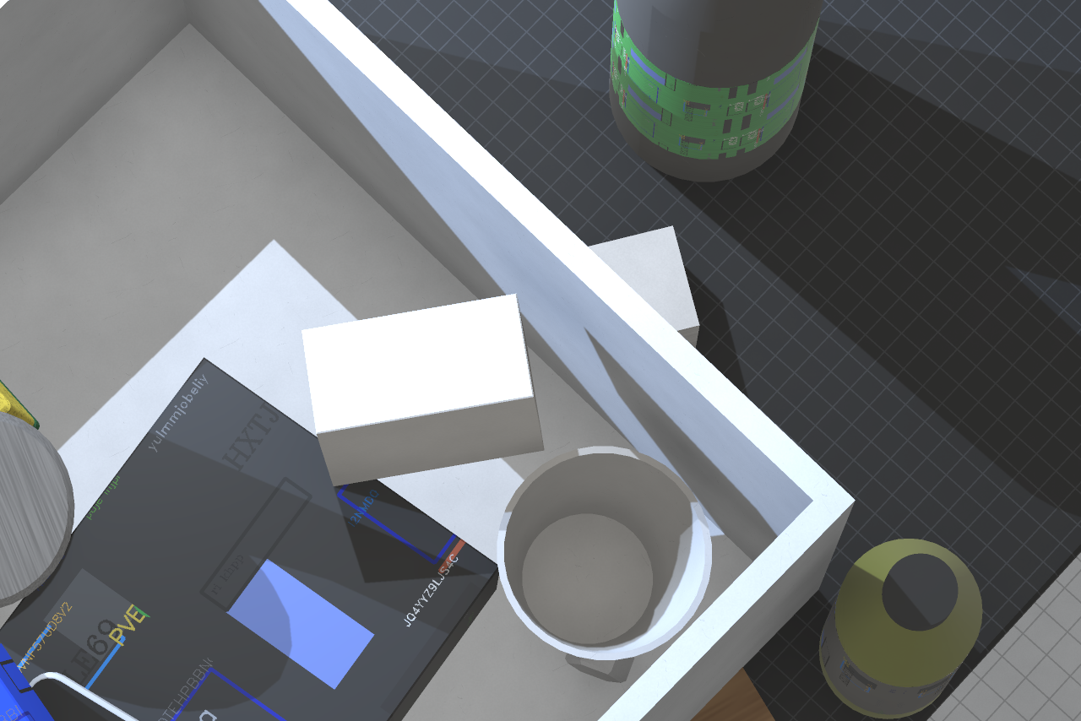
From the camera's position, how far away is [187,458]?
70.21 inches

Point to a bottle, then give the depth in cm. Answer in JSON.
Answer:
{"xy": [899, 628], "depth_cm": 173.1}

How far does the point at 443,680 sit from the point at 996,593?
0.820 feet

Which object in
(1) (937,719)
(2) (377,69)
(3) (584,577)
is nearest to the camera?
(2) (377,69)

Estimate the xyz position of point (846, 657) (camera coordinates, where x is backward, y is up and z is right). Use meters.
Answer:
(-1.782, -0.125, 0.129)

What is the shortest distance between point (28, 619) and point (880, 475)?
1.294 feet

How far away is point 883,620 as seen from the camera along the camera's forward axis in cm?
173.5

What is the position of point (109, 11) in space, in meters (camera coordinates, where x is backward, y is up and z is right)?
(-1.832, 0.152, -0.187)

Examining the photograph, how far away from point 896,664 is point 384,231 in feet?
1.09

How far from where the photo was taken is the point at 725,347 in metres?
1.91

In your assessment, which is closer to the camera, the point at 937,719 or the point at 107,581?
the point at 107,581

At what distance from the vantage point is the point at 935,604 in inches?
67.41

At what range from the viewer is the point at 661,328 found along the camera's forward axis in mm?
1686

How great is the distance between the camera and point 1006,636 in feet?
8.20

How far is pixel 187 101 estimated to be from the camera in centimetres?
193.1

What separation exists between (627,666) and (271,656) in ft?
0.59

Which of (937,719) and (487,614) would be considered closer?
(487,614)

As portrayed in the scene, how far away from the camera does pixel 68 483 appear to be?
5.806 ft

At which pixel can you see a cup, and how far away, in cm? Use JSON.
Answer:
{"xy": [604, 553], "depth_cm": 184.8}
